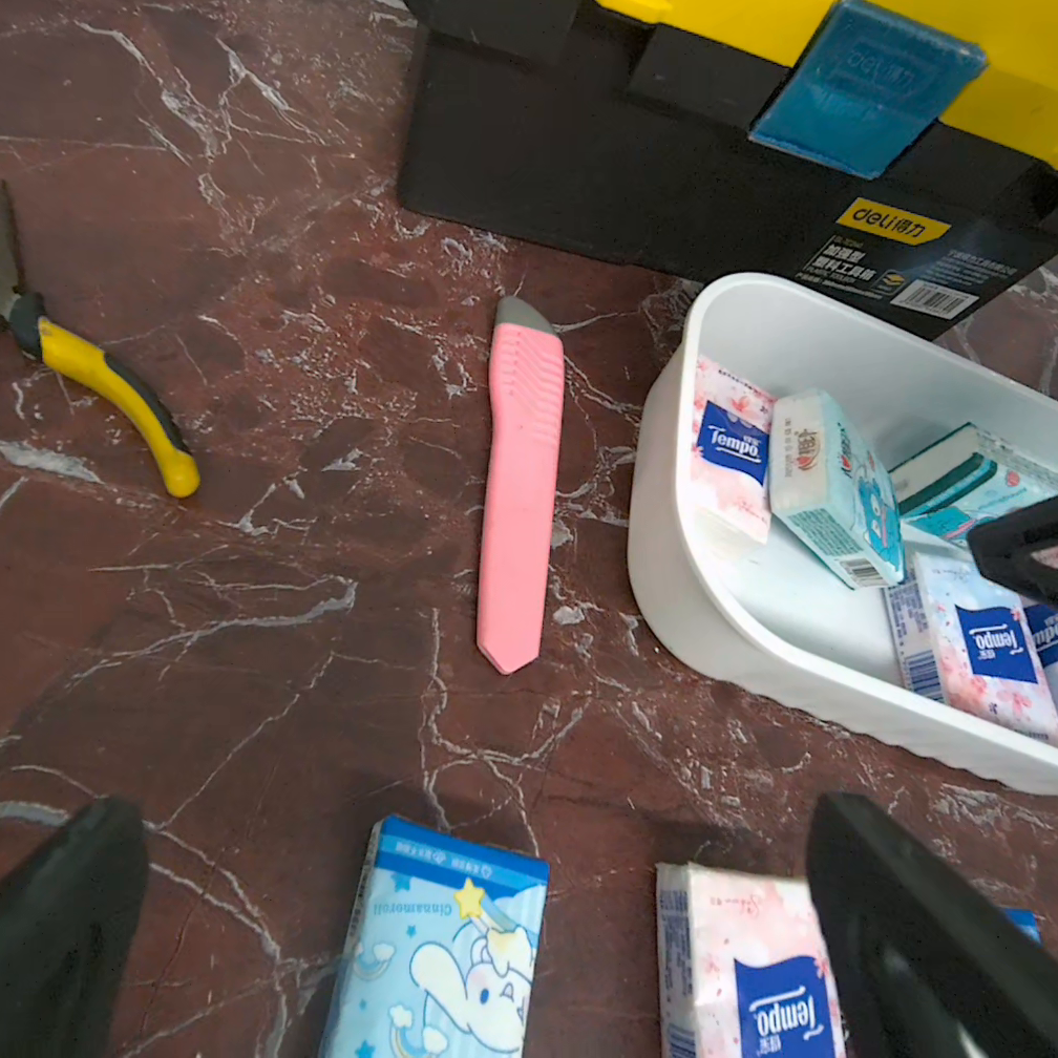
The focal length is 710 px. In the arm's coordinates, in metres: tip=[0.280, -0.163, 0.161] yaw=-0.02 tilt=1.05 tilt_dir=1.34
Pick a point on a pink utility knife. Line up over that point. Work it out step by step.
Pink utility knife: at (528, 378)
Where the gripper would land: (310, 859)
Error right in the picture ≈ 0.074 m
Error up in the picture ≈ 0.172 m
Picture right, in the arm's axes = (cos(yaw), sin(yaw)) = (cos(-0.02), sin(-0.02)) = (1.000, -0.020)
Picture up, in the arm's axes = (-sin(yaw), cos(yaw)) = (0.020, 1.000)
Move = error right · picture right + error up · picture up = 0.074 · (1.000, -0.020) + 0.172 · (0.020, 1.000) = (0.077, 0.171) m
New position = tip + move = (0.280, -0.163) + (0.077, 0.171) = (0.357, 0.008) m
Length of the move = √(0.077² + 0.171²) = 0.188 m
Lined up to begin with (within 0.02 m)? 0.188 ≥ 0.02, so no
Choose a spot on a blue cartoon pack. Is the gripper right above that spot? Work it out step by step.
Blue cartoon pack: at (451, 903)
Where the gripper would land: (310, 859)
Error right in the picture ≈ 0.037 m
Error up in the picture ≈ -0.011 m
Picture right, in the arm's axes = (cos(yaw), sin(yaw)) = (cos(-0.02), sin(-0.02)) = (1.000, -0.020)
Picture up, in the arm's axes = (-sin(yaw), cos(yaw)) = (0.020, 1.000)
Move = error right · picture right + error up · picture up = 0.037 · (1.000, -0.020) + (-0.011) · (0.020, 1.000) = (0.037, -0.012) m
New position = tip + move = (0.280, -0.163) + (0.037, -0.012) = (0.317, -0.175) m
Length of the move = √(0.037² + (-0.012)²) = 0.039 m
Lined up (within 0.02 m)? 0.039 ≥ 0.02, so no
